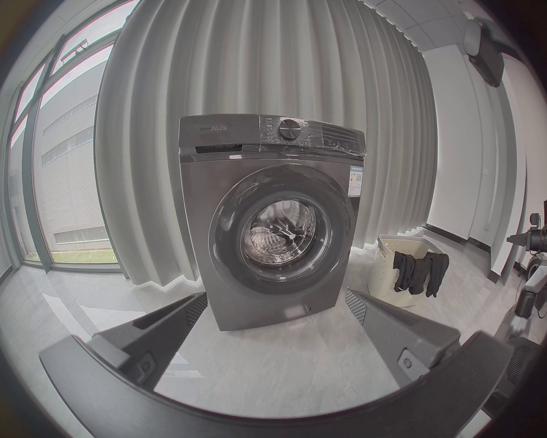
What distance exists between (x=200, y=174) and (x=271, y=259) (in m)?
0.405

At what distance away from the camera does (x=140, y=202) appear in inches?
24.43

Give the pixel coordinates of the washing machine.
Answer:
(274,228)

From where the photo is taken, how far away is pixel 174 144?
2.030 ft

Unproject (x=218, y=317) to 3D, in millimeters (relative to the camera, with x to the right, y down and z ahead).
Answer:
(-225, 407, 524)

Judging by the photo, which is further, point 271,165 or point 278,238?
point 278,238

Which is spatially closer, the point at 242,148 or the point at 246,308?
the point at 242,148

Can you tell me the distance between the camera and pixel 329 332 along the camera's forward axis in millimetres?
566

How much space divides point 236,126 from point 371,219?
4.526ft

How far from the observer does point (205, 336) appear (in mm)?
537

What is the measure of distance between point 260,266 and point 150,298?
0.806m

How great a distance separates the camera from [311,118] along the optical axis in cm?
76.2

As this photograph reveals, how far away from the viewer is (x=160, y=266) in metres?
0.760

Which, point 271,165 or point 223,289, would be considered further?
point 223,289

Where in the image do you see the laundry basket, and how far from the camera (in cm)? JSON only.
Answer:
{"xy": [383, 274], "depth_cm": 63.3}

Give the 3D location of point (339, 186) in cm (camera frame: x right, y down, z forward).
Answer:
(20.3, -9.9, 42.3)

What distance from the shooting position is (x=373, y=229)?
4.124 ft

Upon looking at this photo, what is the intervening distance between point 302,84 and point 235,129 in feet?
2.460

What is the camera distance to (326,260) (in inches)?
20.05
